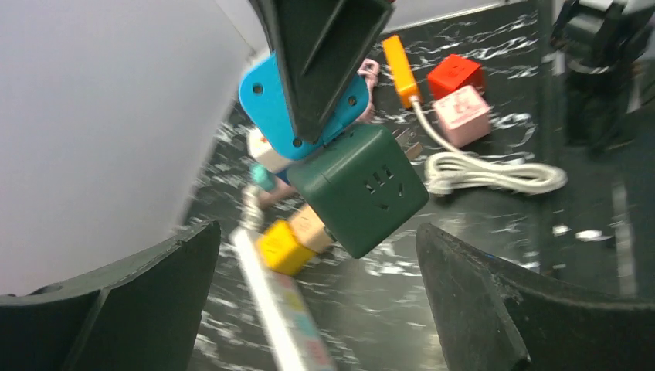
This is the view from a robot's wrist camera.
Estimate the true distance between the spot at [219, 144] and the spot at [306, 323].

~0.546 m

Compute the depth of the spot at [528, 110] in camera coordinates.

~0.504 m

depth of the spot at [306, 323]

~0.483 m

